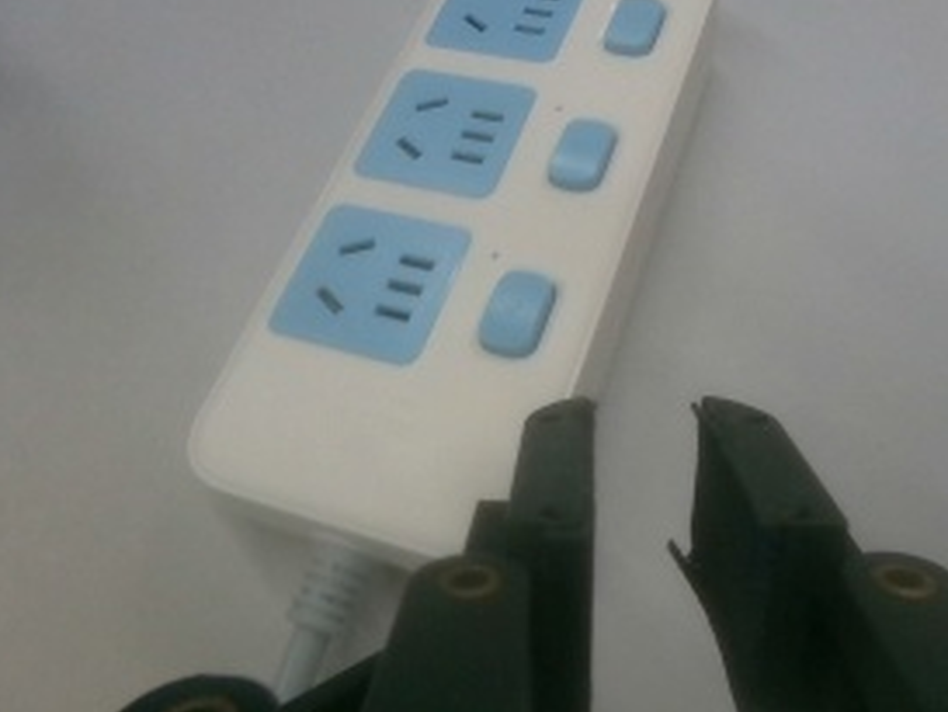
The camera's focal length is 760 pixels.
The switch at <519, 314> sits 15 centimetres from the camera.
